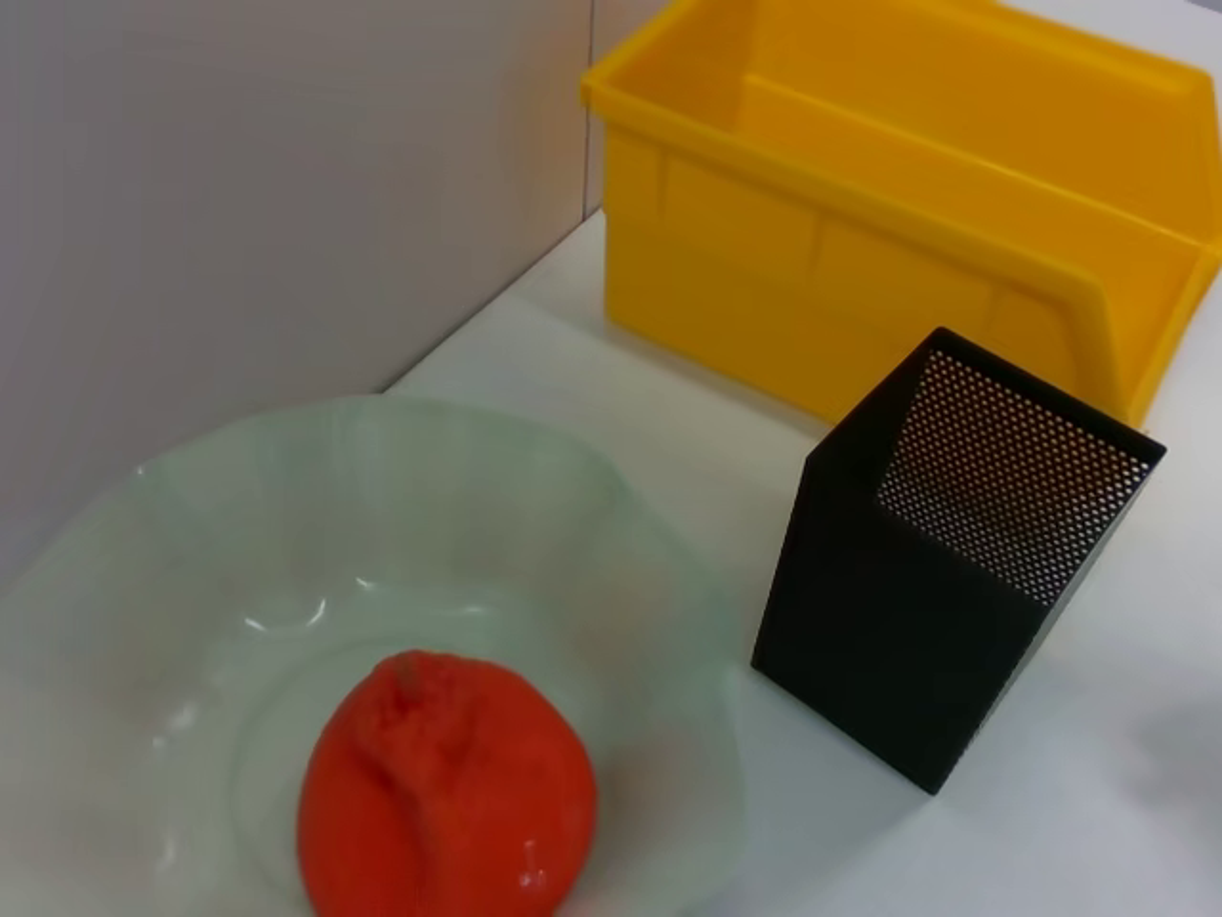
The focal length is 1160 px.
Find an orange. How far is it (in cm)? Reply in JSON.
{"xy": [449, 805], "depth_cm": 29.6}
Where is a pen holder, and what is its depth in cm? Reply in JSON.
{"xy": [955, 554], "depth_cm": 29.5}
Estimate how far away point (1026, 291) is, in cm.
36.7
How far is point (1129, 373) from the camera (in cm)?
43.9
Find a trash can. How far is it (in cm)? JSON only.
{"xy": [898, 172], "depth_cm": 50.4}
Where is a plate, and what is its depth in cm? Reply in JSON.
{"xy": [193, 554], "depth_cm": 37.6}
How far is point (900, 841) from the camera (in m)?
0.360
